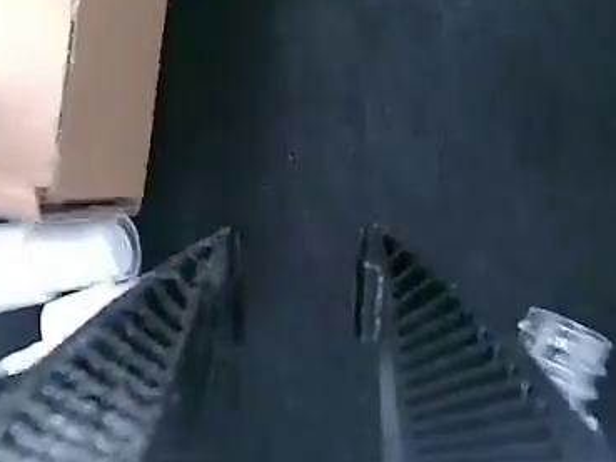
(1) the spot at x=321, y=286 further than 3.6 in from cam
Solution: yes
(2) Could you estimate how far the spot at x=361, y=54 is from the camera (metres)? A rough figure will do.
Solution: 0.20 m
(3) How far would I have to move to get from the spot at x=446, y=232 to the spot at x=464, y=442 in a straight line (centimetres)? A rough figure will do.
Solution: 11 cm
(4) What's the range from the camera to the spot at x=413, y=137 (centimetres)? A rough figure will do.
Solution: 19 cm
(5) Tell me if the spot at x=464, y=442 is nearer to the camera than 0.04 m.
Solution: no
